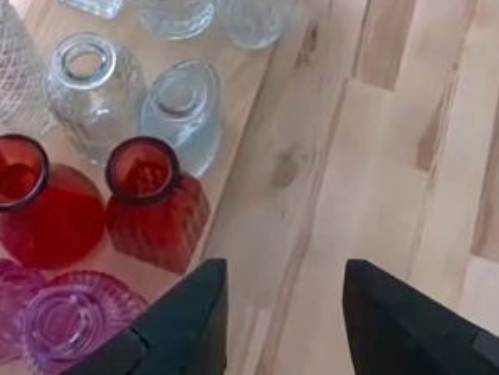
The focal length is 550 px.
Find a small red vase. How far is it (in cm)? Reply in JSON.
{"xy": [41, 194], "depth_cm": 28.0}
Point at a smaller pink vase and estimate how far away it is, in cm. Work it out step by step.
Location: (84, 308)
Edges: (23, 352), (119, 281)
Size in the image = √((119 − 23)² + (352 − 281)²) = 119 px
Real size ≈ 5.5 cm
Depth = focal length × real size ÷ size in the image = 550 × 5.5 ÷ 119 = 25.4 cm
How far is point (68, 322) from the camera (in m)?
0.237
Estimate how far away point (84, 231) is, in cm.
34.5
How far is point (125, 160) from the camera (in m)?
0.275
